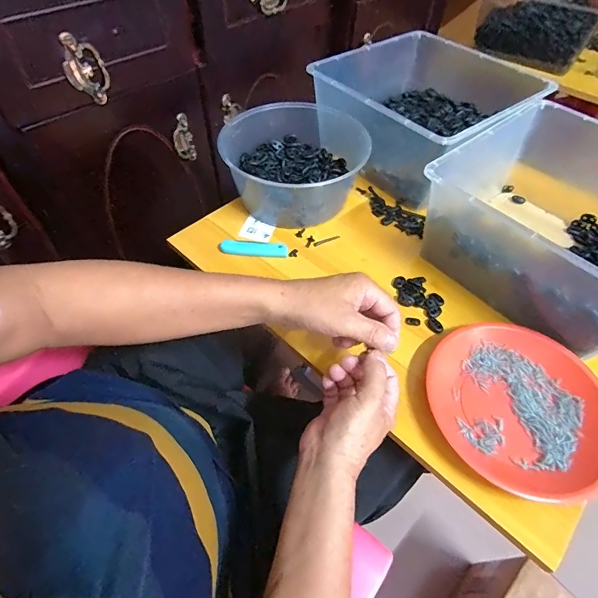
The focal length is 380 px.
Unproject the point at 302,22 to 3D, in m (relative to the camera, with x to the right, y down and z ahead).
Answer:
(0.007, -0.516, 0.709)

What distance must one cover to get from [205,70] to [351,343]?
545 millimetres

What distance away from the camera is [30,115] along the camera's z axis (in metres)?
0.503

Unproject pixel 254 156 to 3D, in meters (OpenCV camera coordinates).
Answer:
(-0.076, -0.244, 0.650)

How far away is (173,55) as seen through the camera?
1.932ft

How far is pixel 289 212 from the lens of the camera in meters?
0.584

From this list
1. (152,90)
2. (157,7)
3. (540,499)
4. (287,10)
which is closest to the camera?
(540,499)

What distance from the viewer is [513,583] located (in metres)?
0.553

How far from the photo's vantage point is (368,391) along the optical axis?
345 millimetres

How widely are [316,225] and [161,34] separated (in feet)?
1.179

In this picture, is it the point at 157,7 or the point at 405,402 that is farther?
the point at 157,7

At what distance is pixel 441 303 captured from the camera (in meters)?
0.514

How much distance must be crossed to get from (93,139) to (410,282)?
0.516 m

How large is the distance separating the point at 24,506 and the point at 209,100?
66.5 centimetres

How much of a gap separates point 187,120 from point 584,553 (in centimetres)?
133.1

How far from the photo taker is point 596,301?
40.7 centimetres

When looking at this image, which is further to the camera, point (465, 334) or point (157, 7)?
point (157, 7)

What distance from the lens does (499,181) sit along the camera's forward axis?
2.170 feet

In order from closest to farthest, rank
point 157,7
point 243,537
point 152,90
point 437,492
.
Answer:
point 243,537, point 157,7, point 152,90, point 437,492

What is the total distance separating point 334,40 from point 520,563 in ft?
3.228

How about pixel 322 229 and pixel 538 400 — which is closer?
pixel 538 400

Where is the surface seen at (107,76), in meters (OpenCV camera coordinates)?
(-0.266, -0.309, 0.528)

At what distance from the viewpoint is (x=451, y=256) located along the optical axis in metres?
0.578
